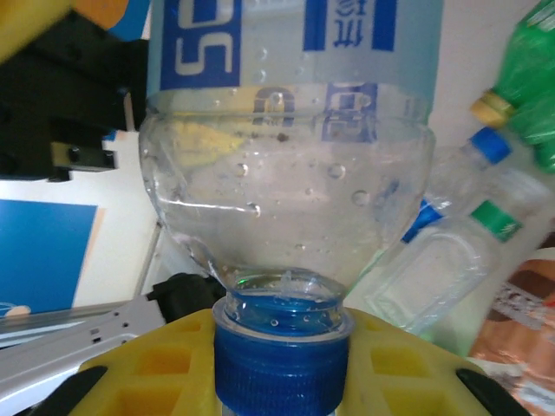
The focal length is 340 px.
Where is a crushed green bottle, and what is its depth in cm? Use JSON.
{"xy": [526, 74], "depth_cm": 25.1}
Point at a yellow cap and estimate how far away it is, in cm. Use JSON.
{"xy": [492, 110], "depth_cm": 27.0}
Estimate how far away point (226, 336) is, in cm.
7.6
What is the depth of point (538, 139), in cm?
24.1
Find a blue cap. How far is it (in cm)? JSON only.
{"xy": [486, 140], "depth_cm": 27.5}
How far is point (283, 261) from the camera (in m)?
0.076
